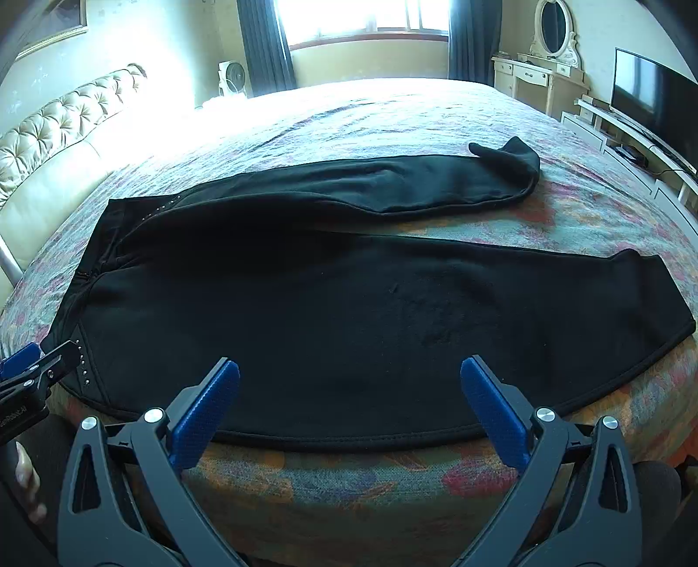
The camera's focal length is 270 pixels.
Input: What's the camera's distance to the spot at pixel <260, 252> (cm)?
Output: About 24.8 cm.
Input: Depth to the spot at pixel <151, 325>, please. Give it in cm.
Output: About 20.1 cm.
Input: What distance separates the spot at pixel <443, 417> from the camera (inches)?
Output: About 5.4 in.
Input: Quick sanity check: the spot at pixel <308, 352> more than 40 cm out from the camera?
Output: No.
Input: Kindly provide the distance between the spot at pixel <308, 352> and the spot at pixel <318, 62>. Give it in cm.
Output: About 317.8 cm.
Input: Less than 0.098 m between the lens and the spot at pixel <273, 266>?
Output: No.
